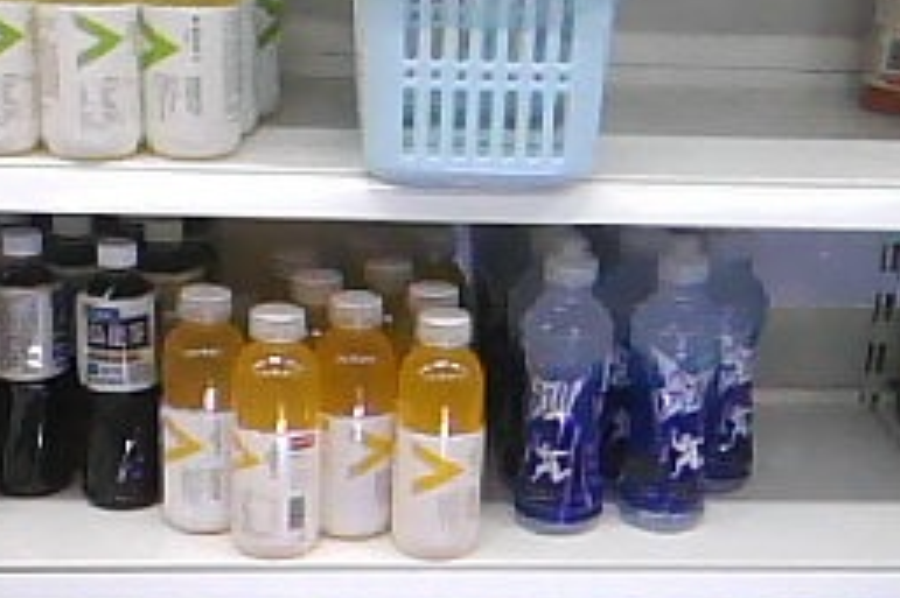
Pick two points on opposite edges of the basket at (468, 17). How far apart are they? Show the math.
True span ≈ 16.3 cm
Edge pixels: (355, 17), (611, 17)
Span in pixels = 611 - 355 = 256 px
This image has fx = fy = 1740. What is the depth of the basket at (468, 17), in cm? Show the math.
Distance = focal length · true span / span in pixels = 1740 · 16.3 / 256 = 110.8 cm
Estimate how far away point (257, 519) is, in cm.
128.1
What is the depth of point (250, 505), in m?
1.280
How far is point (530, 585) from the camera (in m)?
1.313
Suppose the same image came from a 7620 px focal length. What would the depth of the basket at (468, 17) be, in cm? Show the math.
Distance = focal length · true span / span in pixels = 7620 · 16.3 / 256 = 485.2 cm
